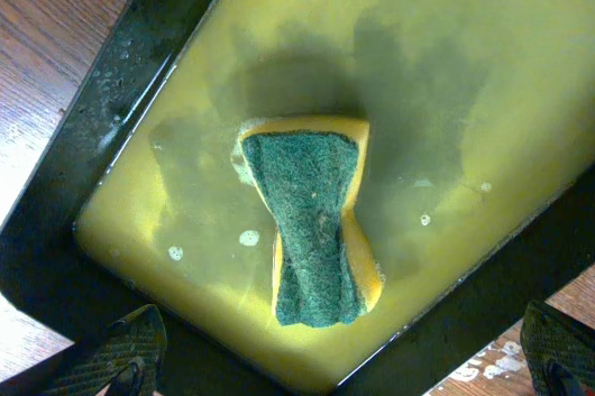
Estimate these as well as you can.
[request] Suppose a fan blew on the black tray at [56, 285] from the side that faces away from the centre of the picture. Which way would it get pushed, right or left?
[reply] right
[request] Is the claim 'the black tray at [56, 285] is not on the left side of the photo' correct?
[reply] no
